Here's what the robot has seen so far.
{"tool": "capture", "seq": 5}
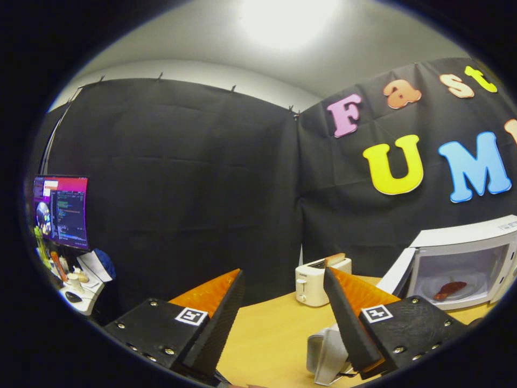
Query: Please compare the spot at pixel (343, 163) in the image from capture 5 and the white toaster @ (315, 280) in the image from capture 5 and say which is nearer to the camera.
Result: The white toaster @ (315, 280) in the image from capture 5
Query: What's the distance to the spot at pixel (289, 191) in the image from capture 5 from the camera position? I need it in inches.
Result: 41.2 inches
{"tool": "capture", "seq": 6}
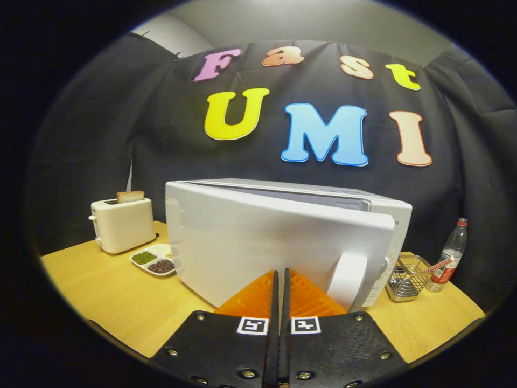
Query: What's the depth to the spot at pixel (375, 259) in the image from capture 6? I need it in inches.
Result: 4.2 inches
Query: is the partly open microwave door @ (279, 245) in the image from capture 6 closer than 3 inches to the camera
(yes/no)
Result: No
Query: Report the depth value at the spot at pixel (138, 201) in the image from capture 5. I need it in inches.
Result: 26.5 inches
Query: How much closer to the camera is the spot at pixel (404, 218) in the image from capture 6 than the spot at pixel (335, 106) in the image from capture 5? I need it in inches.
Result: 31.4 inches
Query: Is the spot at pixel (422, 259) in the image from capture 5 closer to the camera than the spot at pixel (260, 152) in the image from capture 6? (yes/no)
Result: Yes
